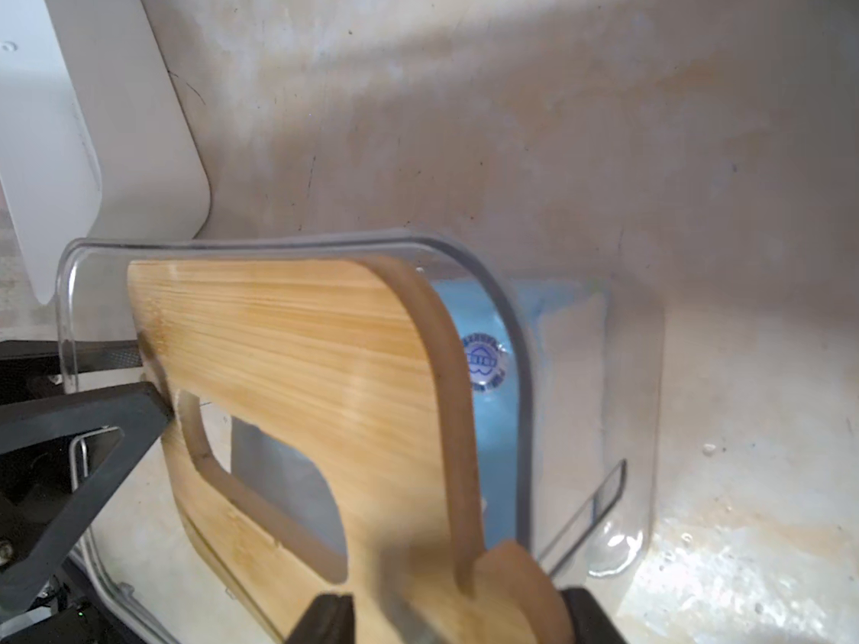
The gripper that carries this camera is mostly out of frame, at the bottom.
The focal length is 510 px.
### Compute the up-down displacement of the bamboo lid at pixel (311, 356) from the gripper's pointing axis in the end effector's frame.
up by 4.0 centimetres

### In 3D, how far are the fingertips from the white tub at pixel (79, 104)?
30.1 centimetres

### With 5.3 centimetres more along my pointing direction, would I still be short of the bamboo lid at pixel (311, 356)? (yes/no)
no

